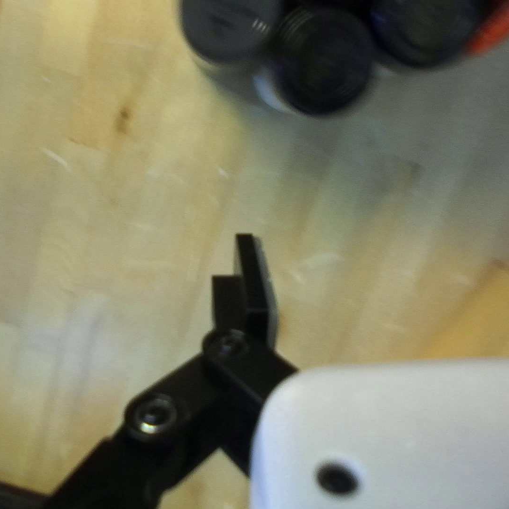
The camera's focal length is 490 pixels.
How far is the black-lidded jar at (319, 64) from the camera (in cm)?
20.9
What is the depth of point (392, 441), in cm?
7.6
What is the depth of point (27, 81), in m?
0.32
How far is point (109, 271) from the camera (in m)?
0.35
